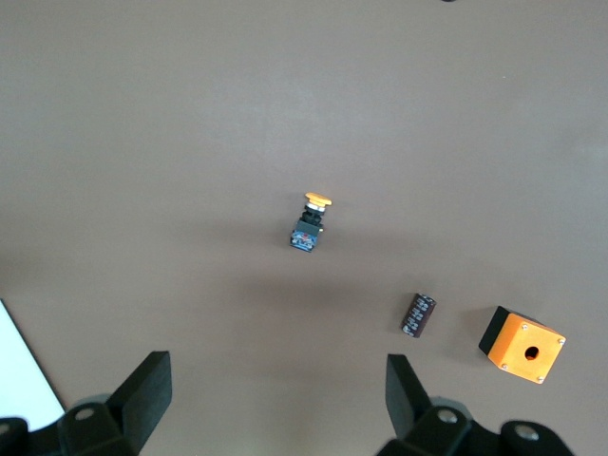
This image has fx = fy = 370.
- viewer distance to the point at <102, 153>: 20.8 inches.
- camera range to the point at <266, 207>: 21.4 inches.
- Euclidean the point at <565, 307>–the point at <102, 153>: 29.3 inches.
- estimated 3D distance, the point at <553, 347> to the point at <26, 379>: 30.6 inches.
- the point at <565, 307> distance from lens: 22.6 inches.
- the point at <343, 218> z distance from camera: 21.6 inches.
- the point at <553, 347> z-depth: 20.5 inches.
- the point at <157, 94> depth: 20.3 inches.
